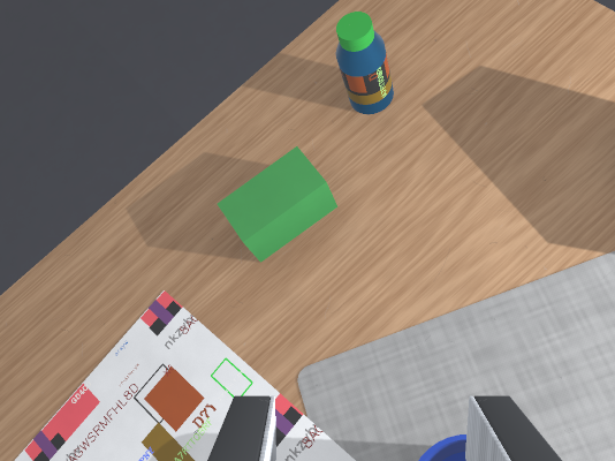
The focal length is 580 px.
what's the in-plane offset to the sheet of paper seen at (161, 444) from the tool tip's line
A. 141 mm left, 197 mm up
B. 141 mm left, 197 mm down
C. 141 mm right, 197 mm up
D. 141 mm right, 197 mm down
Answer:
B. 141 mm left, 197 mm down
Along the direction of approach, how far does the sheet of paper lie ahead of the tips?
A. 335 mm
B. 160 mm
Answer:
A. 335 mm
In the camera on the hand, the bottle is how much up or down from the gripper center line?
A. 111 mm up
B. 111 mm down
Answer:
A. 111 mm up
How far forward is the block seen at (278, 204), measured from the fingertips along where the gripper points?
A. 955 mm
B. 609 mm
C. 388 mm
D. 247 mm
Answer:
C. 388 mm
tool tip to pixel (356, 270), distance please
A. 181 mm
B. 840 mm
C. 1811 mm
D. 390 mm
Answer:
D. 390 mm
